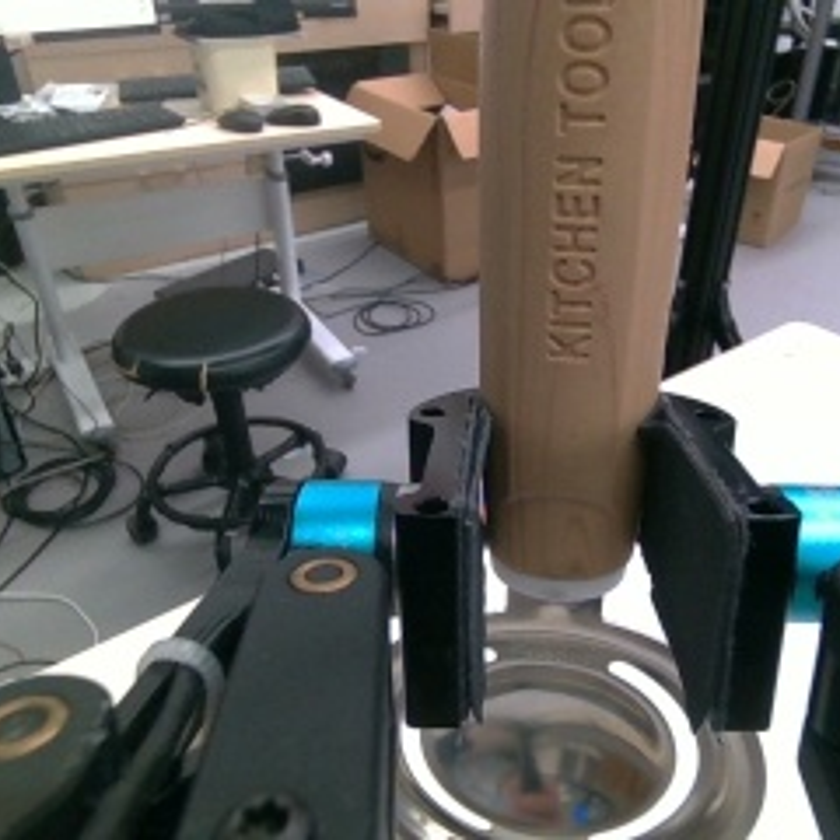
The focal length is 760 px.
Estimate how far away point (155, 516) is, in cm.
146.6
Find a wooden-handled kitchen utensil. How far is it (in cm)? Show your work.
Location: (586, 278)
Edges: (481, 290), (673, 290)
Apparent size = 673 - 481 = 192 px
Real size ≈ 2.4 cm
Distance from the camera = focal length * real size / apparent size = 760 * 2.4 / 192 = 9.5 cm
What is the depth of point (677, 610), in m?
0.09
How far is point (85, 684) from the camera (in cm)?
5.7
